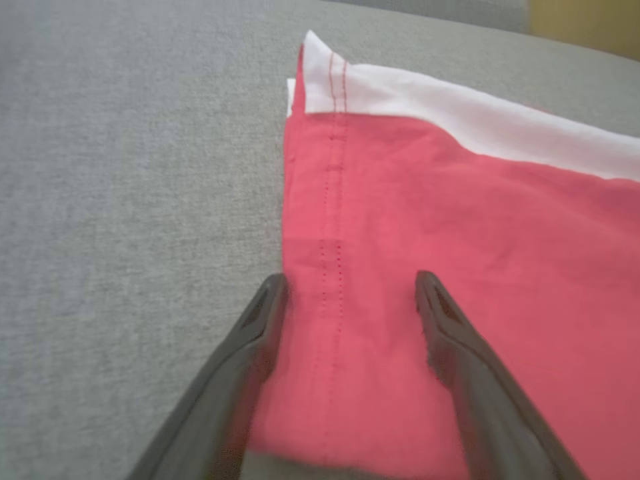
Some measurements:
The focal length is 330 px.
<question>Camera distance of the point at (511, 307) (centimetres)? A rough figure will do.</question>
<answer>about 10 centimetres</answer>
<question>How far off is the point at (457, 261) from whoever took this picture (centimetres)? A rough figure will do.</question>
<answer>about 11 centimetres</answer>
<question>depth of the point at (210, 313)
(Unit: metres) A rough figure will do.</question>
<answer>about 0.10 metres</answer>
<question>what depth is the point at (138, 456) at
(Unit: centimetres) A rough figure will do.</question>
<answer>about 8 centimetres</answer>
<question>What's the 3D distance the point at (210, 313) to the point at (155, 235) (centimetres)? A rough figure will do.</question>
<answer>about 3 centimetres</answer>
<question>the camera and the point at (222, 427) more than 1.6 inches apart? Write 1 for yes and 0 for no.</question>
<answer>1</answer>
